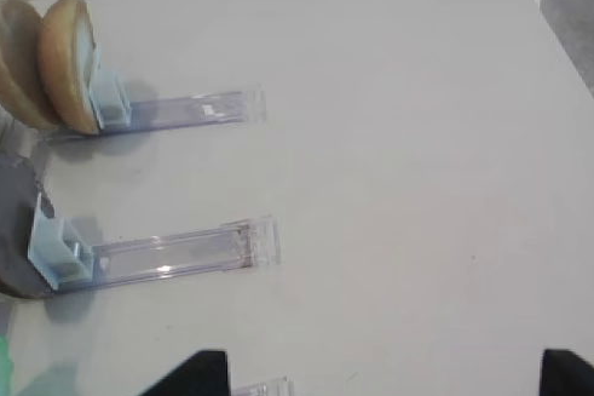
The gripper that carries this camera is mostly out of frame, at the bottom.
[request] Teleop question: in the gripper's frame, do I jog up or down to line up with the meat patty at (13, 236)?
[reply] down
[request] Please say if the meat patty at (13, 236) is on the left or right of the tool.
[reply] left
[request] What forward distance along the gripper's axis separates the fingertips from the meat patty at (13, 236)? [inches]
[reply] roughly 6.5 in
